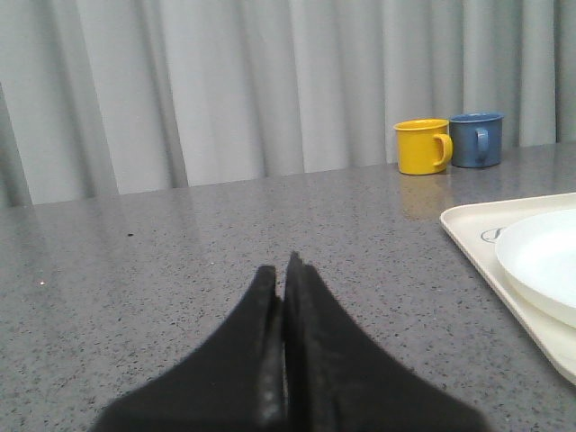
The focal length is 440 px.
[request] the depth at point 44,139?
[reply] 69.9 cm
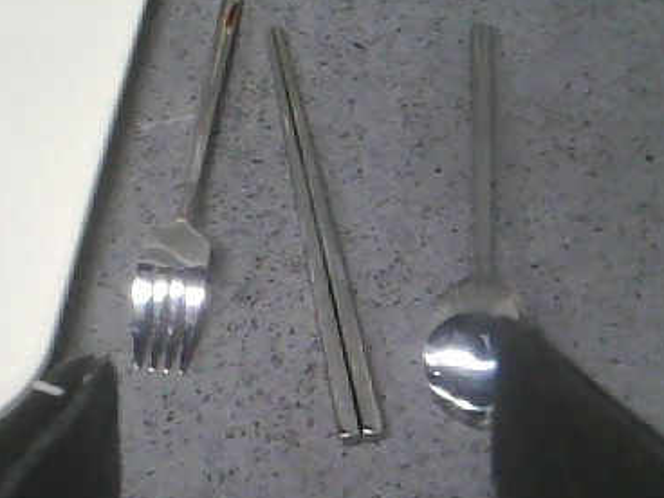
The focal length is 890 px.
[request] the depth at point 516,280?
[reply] 31.5 cm
